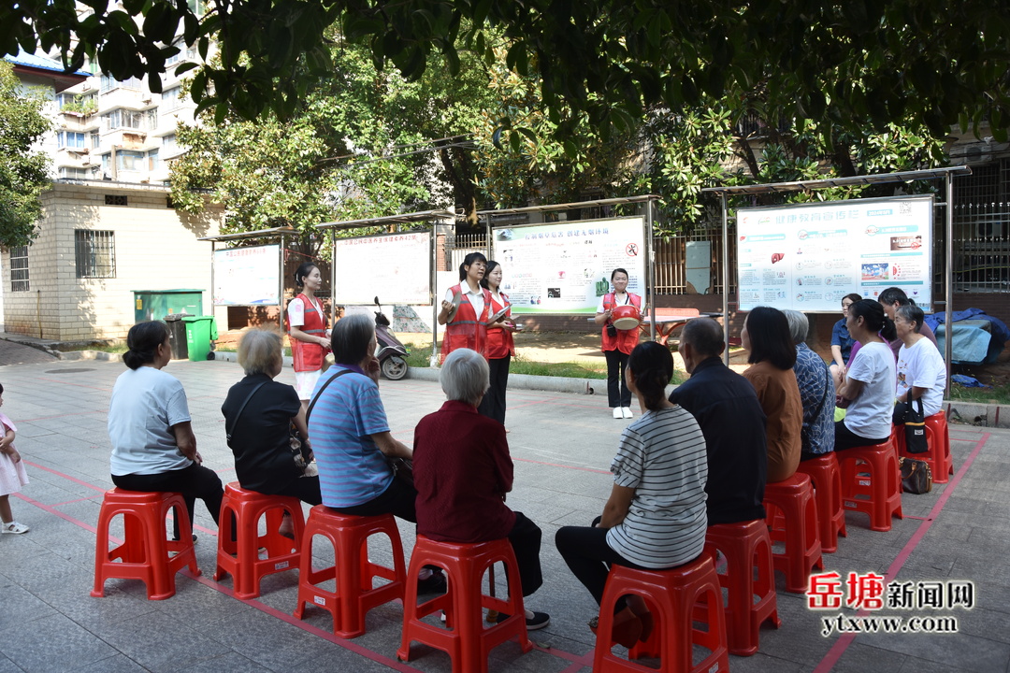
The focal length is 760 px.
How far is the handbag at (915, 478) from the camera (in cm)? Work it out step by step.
Opposite edges: (915, 459), (915, 493)
True size: about 24.7 cm
Size in pixels = 493 - 459 = 34 px
Depth = focal length * true size / size in pixels = 760 * 24.7 / 34 = 552.1 cm
